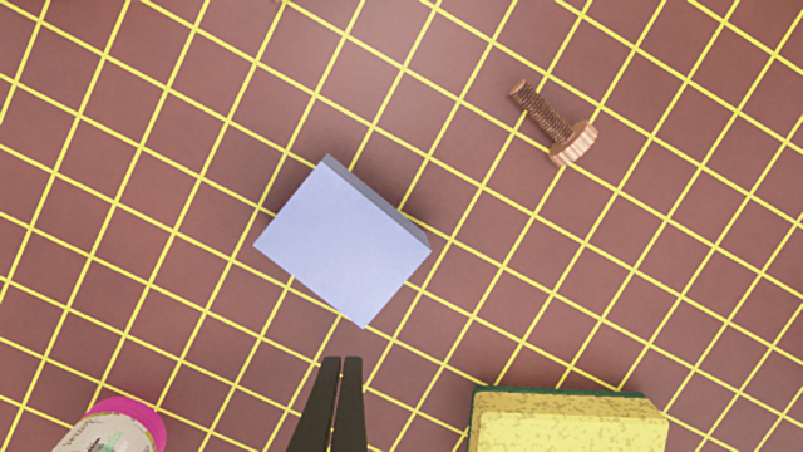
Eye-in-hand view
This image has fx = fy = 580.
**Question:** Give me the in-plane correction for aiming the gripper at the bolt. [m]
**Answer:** right: 0.090, then up: 0.048

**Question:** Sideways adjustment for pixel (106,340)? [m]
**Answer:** left: 0.134

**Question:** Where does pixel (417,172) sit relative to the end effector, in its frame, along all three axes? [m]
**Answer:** right: 0.026, then up: 0.025, then forward: 0.154

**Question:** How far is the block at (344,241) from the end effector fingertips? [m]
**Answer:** 0.120

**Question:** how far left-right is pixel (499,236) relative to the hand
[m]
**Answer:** right: 0.068

